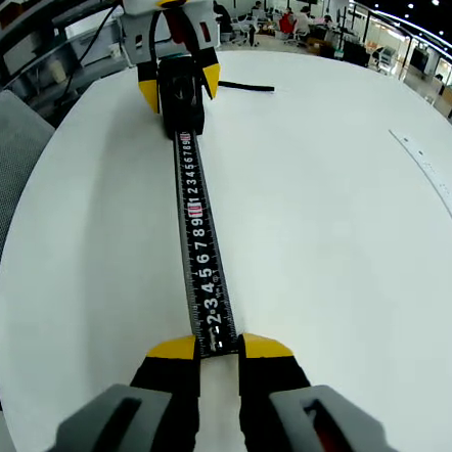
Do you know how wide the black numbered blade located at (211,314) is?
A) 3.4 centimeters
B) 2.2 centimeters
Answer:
B)
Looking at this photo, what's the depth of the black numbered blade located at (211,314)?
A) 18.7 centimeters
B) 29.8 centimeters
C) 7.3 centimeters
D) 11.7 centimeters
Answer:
D)
